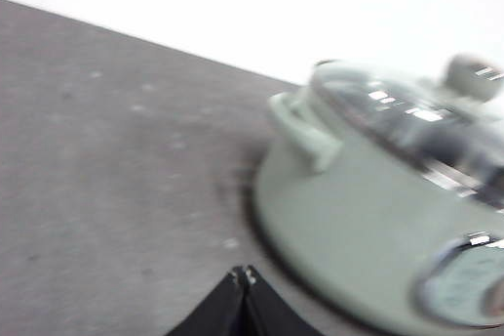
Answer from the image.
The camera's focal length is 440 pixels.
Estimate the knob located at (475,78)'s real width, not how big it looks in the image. 2.8 cm
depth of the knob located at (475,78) 33.3 cm
